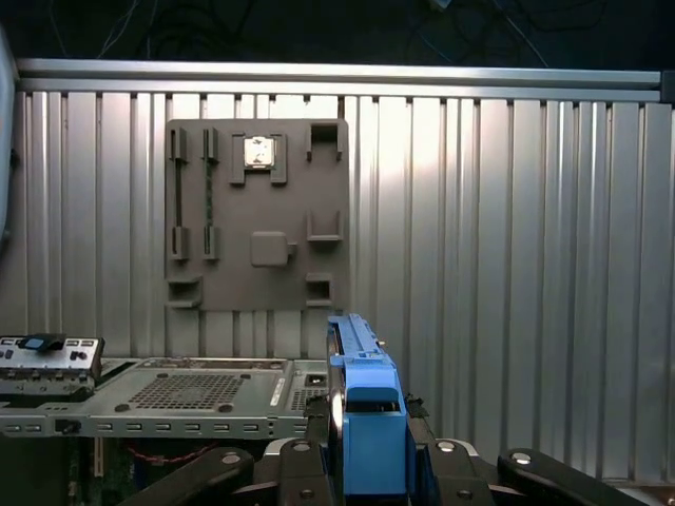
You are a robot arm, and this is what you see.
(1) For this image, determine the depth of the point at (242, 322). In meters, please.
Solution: Close to 0.480 m.
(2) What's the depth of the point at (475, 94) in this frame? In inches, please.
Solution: It's roughly 18.9 in from the lens.
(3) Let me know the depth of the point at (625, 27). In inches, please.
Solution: The point at (625, 27) sits about 50.4 in away.
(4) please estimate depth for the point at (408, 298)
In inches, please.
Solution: It's 19.1 in away.
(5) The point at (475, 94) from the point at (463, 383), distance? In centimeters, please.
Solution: roughly 33.6 cm
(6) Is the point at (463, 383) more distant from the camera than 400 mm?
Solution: yes
